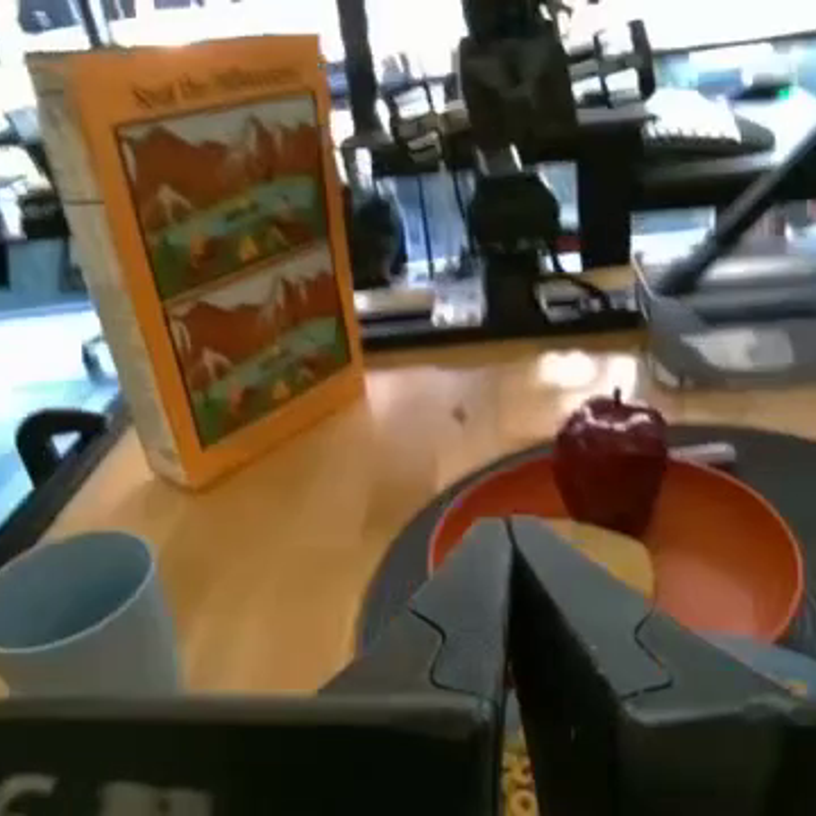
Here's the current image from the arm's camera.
<question>For a grab at the centre of this view, which way would the grab be too far relative to the cup, right or left?
[A] left
[B] right</question>
<answer>[B]</answer>
<question>If the cup were shoved to the left across the picture, would it head toward the edge or the middle?
[A] the edge
[B] the middle</question>
<answer>[A]</answer>
<question>Poking the box at column 187, row 128 so it moves away from the image's vertical centre line: right or left side?
[A] left
[B] right</question>
<answer>[B]</answer>
